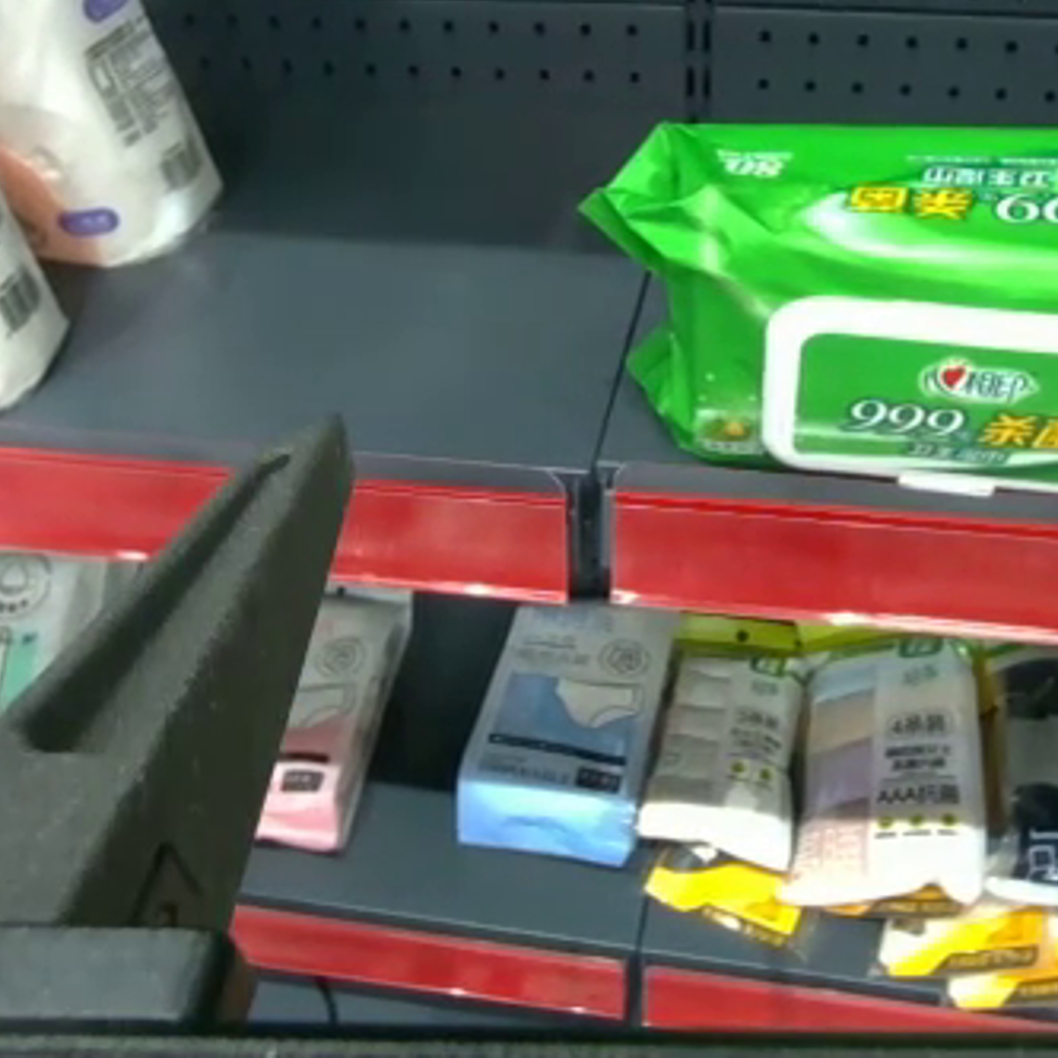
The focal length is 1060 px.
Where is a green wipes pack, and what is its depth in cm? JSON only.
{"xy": [967, 293], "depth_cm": 26.6}
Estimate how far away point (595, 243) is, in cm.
45.9
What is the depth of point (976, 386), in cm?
28.3
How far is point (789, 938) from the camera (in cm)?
63.2
